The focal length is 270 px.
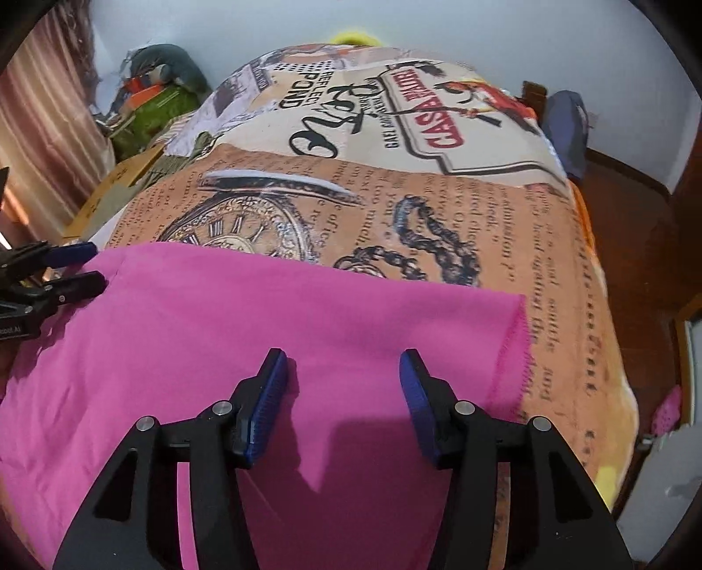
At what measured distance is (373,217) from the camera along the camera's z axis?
17.1cm

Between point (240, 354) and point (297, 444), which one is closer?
point (297, 444)

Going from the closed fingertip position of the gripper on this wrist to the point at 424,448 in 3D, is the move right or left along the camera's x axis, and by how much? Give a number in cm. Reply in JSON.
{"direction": "right", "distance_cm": 2.5}

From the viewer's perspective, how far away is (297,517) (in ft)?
0.268

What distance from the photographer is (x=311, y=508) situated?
8.4cm

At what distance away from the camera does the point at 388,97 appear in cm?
28.6

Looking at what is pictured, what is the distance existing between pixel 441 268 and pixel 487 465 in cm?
11.2

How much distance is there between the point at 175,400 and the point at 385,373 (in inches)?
4.02

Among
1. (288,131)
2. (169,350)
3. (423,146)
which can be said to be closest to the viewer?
(169,350)

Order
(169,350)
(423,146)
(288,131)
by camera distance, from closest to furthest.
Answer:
1. (169,350)
2. (423,146)
3. (288,131)

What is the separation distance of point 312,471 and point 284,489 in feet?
0.049

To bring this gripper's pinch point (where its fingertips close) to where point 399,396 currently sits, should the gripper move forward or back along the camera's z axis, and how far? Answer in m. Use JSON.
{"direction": "back", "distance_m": 0.022}

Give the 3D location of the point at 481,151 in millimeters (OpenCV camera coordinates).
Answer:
(125, -126, 198)

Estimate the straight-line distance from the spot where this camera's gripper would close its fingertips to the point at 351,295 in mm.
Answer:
34

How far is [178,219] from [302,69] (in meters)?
0.451

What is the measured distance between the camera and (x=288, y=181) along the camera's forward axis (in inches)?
7.17

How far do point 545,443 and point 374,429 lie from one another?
6.8cm

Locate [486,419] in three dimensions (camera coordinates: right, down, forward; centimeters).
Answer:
(4.4, 3.9, 6.7)

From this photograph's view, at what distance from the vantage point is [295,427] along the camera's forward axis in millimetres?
103

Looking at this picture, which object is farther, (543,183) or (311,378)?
(543,183)

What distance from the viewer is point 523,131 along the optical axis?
8.24 inches

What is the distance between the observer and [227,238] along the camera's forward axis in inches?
6.81

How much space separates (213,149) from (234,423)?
0.920 feet

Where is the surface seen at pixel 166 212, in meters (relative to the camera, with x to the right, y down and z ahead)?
(-0.151, -0.067, 0.189)

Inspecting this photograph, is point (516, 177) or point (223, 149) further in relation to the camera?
point (223, 149)

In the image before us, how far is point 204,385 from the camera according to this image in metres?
0.111

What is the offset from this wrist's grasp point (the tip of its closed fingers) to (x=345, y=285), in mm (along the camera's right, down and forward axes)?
(0, -39, 5)
